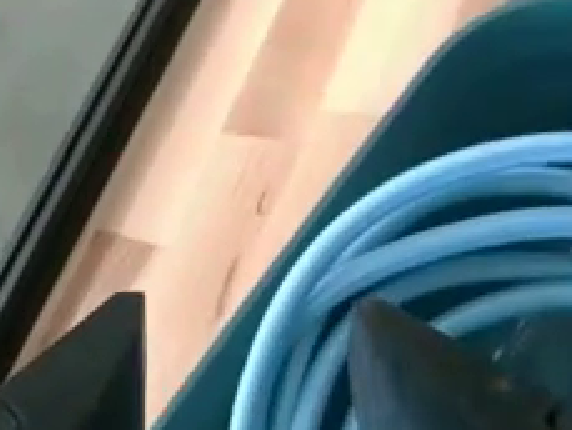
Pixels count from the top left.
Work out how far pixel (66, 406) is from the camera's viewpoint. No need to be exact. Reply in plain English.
Pixel (66, 406) sits about 7 cm away.

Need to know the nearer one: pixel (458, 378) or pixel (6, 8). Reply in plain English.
Pixel (458, 378) is the nearer one.

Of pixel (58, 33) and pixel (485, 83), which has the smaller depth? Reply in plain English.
Closer: pixel (485, 83)

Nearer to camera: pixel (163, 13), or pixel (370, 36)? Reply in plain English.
Pixel (370, 36) is closest.

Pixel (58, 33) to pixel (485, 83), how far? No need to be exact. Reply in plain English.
I'd say 212 cm.

